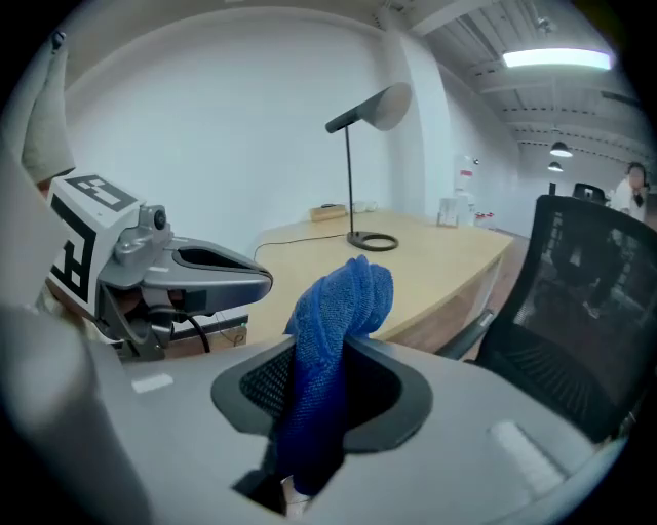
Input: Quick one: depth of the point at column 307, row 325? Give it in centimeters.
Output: About 9.5 cm
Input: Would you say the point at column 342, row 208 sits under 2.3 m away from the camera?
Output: Yes
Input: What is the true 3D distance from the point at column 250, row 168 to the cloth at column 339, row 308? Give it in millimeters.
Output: About 1116 mm
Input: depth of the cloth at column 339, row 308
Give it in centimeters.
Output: About 9.9 cm
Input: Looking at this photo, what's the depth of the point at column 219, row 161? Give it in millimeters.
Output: About 790 mm
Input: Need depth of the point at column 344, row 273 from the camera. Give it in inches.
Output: About 4.5 in
